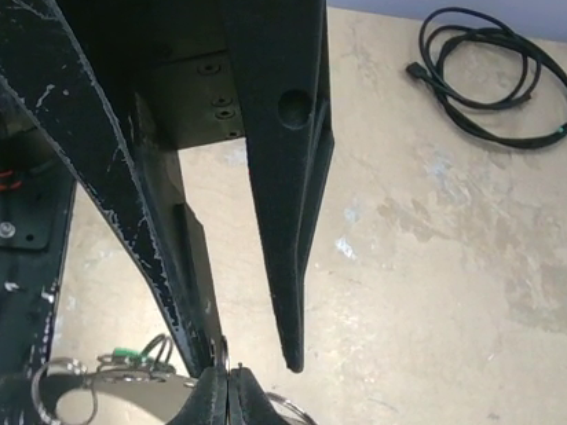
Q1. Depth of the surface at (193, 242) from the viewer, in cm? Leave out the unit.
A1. 16.9

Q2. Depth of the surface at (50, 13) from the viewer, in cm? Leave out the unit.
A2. 11.3

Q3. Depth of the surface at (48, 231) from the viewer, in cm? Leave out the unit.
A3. 49.0

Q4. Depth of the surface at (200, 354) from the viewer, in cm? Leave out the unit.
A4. 16.4

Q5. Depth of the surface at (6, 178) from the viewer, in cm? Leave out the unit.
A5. 50.0

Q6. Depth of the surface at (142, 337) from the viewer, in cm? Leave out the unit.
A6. 47.3

